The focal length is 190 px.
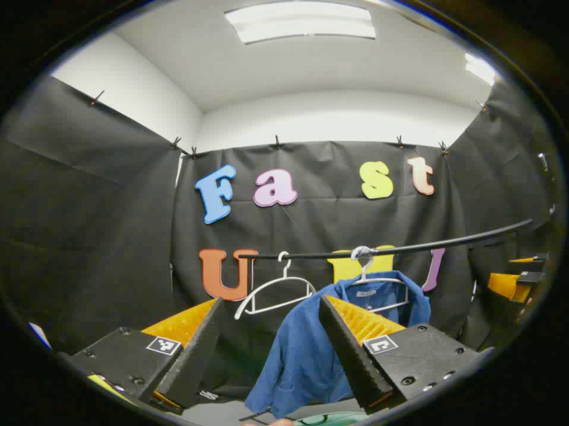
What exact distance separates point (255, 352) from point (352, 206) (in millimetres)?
912

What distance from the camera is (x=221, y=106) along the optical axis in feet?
6.888

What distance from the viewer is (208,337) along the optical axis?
0.289ft

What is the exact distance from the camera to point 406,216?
74.2 cm

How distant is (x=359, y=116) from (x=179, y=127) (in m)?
1.983

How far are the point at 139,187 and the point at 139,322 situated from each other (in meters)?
0.754

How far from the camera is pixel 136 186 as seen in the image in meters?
0.726

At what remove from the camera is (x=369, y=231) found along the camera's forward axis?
2.513 feet

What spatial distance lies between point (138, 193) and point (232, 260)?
62.1 centimetres

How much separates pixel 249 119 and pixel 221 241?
168.3cm

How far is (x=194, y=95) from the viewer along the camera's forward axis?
5.979ft

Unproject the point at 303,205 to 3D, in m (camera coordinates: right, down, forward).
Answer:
(0.091, -0.043, 0.876)

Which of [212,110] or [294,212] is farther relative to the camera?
[212,110]

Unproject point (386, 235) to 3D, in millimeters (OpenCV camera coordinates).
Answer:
(457, 114, 744)

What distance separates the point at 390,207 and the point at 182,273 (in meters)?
1.057

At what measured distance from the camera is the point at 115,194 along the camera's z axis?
60.3 cm

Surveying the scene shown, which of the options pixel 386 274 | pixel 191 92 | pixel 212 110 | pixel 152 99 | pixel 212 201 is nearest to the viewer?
pixel 386 274

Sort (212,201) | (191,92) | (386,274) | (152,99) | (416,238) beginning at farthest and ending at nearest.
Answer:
(191,92), (152,99), (212,201), (416,238), (386,274)

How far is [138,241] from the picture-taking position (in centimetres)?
67.0

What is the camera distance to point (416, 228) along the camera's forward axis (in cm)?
71.6

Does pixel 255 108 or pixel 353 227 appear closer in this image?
pixel 353 227

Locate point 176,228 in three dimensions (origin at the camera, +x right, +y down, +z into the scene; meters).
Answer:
(-0.566, 0.090, 0.865)
